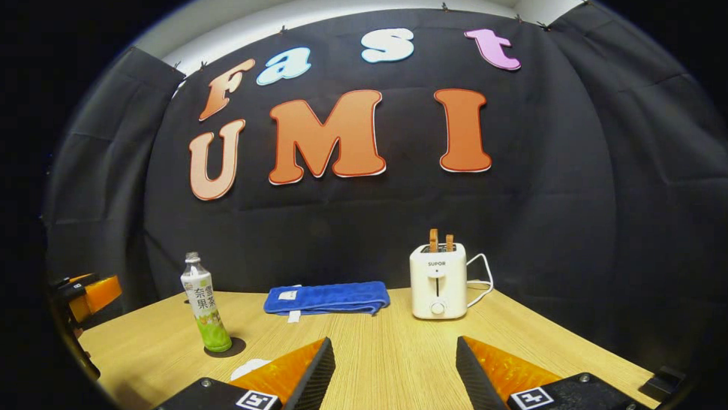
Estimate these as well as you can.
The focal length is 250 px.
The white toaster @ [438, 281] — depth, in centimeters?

43.8 cm.

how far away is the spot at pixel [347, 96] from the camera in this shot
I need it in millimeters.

Somewhere near 710 mm.

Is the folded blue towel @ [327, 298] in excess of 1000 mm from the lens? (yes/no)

No.

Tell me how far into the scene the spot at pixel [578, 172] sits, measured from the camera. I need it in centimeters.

About 51.4 cm.

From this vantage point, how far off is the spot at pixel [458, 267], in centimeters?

Close to 43.2 cm.

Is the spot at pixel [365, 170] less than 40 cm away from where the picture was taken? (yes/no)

No.

